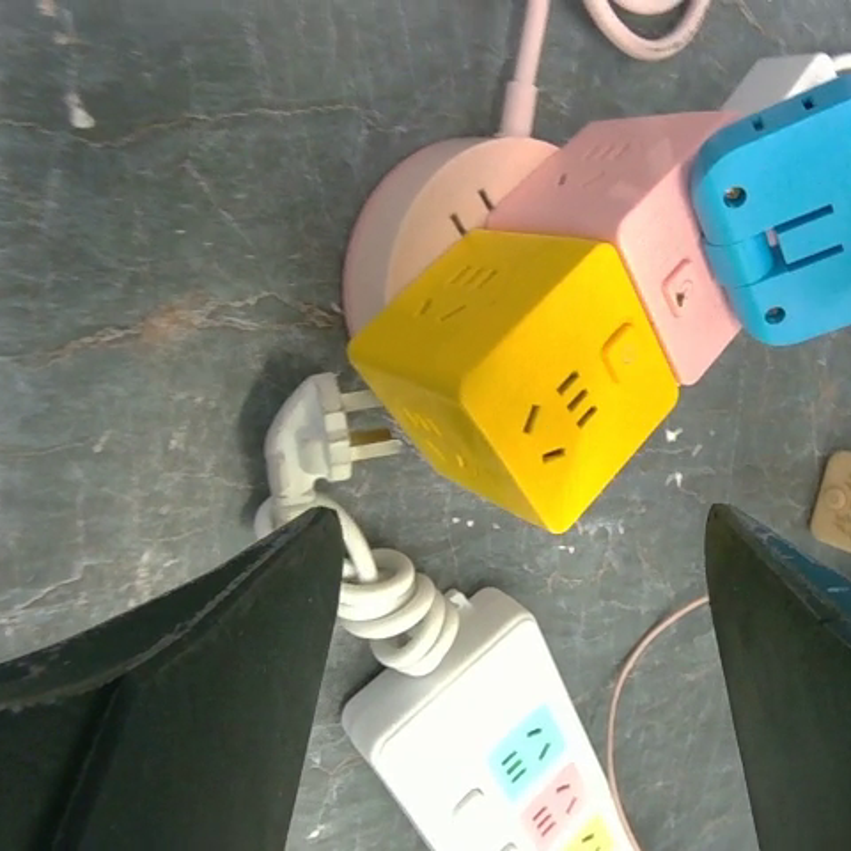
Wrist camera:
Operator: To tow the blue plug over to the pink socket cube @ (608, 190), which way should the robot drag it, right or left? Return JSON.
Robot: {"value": "left"}
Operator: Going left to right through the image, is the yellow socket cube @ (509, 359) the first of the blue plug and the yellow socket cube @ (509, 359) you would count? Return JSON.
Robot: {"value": "yes"}
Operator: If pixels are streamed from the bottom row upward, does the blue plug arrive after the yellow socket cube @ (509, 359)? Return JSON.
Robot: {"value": "yes"}
